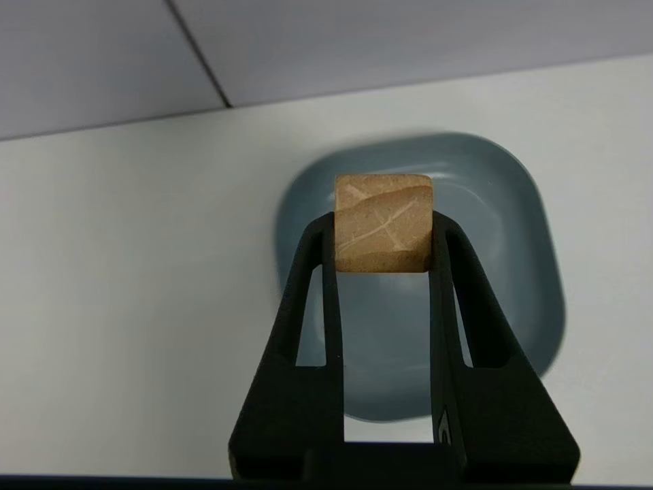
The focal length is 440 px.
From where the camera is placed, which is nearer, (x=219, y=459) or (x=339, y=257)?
(x=339, y=257)

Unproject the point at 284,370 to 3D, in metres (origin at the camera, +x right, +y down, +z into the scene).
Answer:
(-0.007, 0.022, 0.076)

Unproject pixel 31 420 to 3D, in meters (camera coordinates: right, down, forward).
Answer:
(-0.156, 0.093, 0.236)

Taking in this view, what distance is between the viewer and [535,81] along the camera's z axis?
25.5 centimetres

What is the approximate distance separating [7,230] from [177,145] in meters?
0.106

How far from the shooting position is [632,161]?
247 millimetres

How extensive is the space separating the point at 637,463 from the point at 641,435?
0.047 feet

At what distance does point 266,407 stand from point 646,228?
257mm

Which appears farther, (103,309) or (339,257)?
(103,309)

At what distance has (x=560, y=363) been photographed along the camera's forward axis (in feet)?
0.759

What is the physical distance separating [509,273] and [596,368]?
69 millimetres

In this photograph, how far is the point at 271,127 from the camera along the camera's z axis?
25.6 centimetres

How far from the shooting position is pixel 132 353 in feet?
0.786

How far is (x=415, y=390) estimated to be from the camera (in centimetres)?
22.9

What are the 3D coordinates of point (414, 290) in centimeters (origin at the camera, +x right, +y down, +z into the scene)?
(4.7, 2.4, 23.6)

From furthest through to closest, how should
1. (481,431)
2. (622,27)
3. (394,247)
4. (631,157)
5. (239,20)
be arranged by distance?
(631,157) → (622,27) → (239,20) → (394,247) → (481,431)

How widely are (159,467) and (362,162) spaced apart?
0.192 metres

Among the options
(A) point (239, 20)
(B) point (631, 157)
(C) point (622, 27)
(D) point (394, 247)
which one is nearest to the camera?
(D) point (394, 247)

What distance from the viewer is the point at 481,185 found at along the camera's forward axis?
0.781ft

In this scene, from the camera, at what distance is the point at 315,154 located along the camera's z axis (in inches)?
9.95

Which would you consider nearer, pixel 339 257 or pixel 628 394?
pixel 339 257

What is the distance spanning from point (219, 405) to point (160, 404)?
0.104ft

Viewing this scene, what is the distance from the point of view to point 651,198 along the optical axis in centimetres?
24.3
